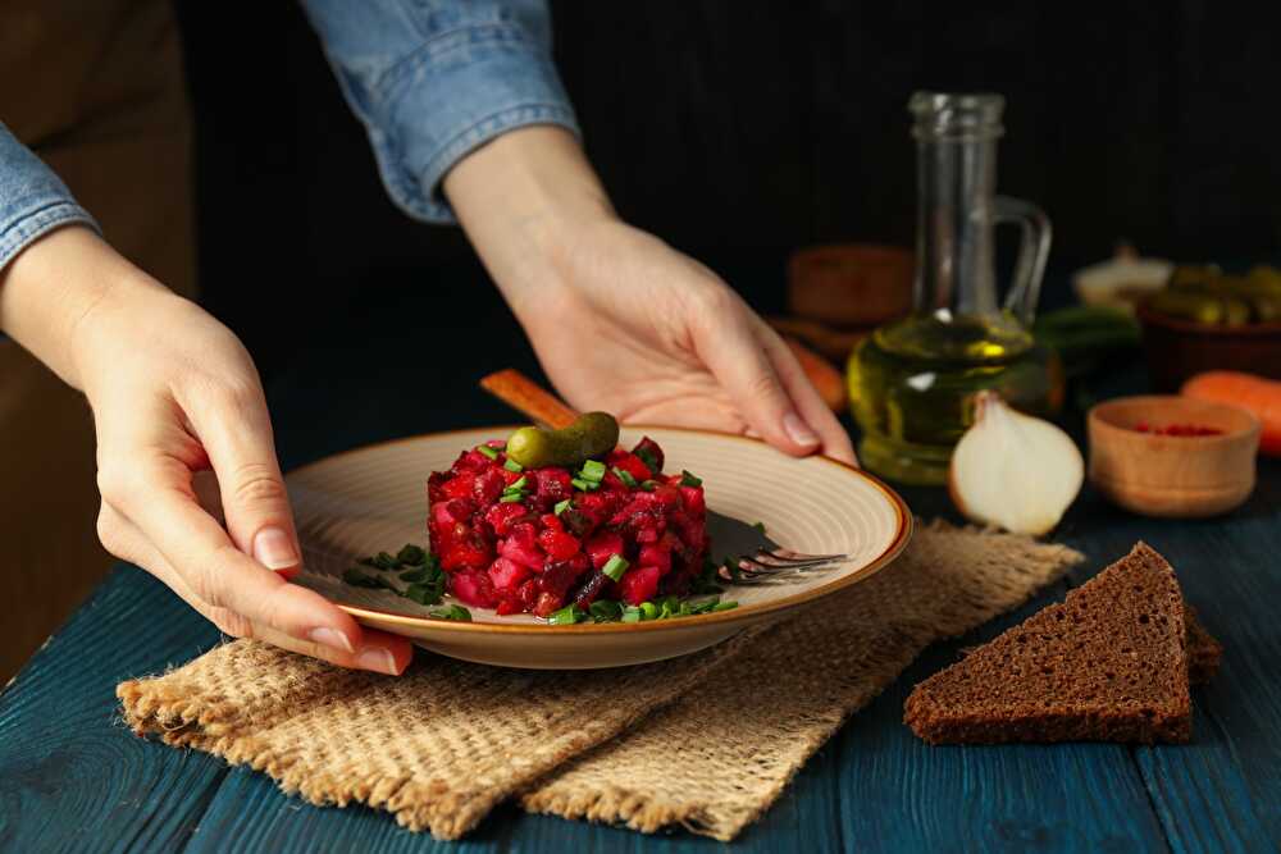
The rye bread slice @ (1074,668) appears at a camera distance of 83.3cm.
As for the white onion @ (1013,469) and the diced beetroot @ (569,538), the farther away is the white onion.
In terms of distance to the camera, between the spot at pixel (997,474) and the burlap mat the larger belongs to the spot at pixel (997,474).
Weighing the small wooden bowl @ (1172,457) against the spot at pixel (356,685) for camera distance, the nearer is the spot at pixel (356,685).
